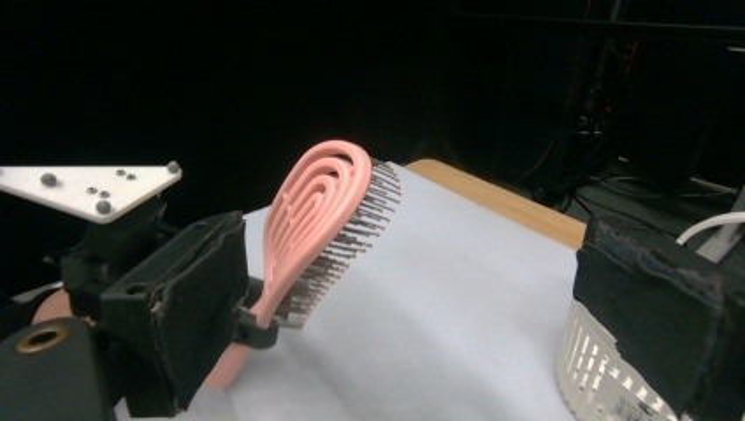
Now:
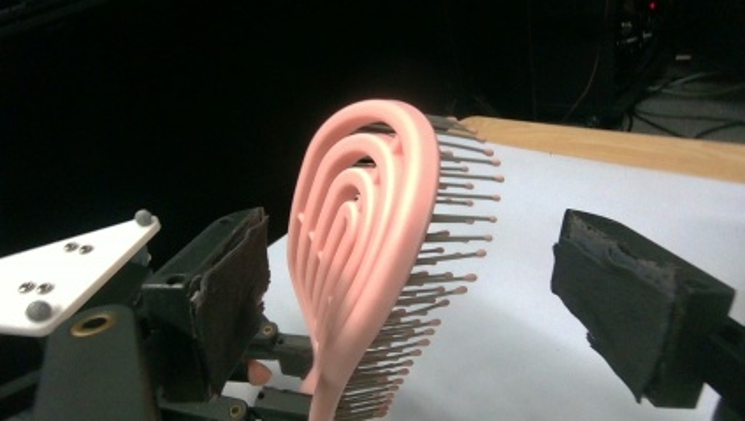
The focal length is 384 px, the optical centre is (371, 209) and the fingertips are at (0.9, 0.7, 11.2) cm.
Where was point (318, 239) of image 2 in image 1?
[293, 211]
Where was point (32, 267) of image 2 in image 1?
[95, 179]
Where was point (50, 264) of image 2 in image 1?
[106, 180]
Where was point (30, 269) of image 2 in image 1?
[94, 179]
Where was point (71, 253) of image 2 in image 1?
[120, 177]
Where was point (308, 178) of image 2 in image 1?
[296, 174]
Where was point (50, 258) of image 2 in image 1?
[106, 176]
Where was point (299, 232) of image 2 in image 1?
[281, 204]
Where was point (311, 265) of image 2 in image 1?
[283, 226]
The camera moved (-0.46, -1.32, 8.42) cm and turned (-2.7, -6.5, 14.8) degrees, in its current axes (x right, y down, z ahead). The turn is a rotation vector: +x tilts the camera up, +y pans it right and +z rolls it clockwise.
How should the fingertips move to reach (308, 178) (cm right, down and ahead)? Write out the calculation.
In image 1: (296, 174)
Lens distortion: small, but there's too little parallax to triangulate reliably
Estimated depth: about 13.6 cm
Right of the camera = (x - centre x) * depth / focal length = (308 - 371) * 13.6 / 384 = -2.2 cm
Down from the camera = (y - centre y) * depth / focal length = (178 - 209) * 13.6 / 384 = -1.1 cm
From the fingertips = (right, down, depth) - fingertips = (-2.2, -1.1, 13.6) - (0.9, 0.7, 11.2) = (-3.1, -1.8, 2.4) cm
Between the fingers? no
